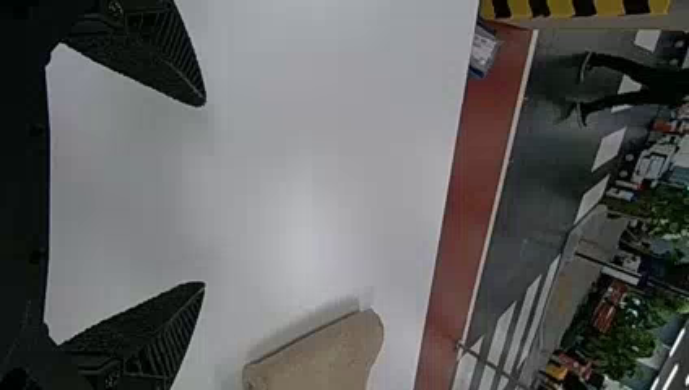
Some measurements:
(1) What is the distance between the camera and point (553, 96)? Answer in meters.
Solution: 3.208 m.
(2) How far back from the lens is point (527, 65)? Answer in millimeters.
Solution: 2581 mm.
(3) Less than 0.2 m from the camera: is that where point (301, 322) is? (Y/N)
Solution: N.
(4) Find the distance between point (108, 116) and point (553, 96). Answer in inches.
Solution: 147.1 in.
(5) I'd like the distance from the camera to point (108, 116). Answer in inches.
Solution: 8.0 in.
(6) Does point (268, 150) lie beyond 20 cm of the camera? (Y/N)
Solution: Y.
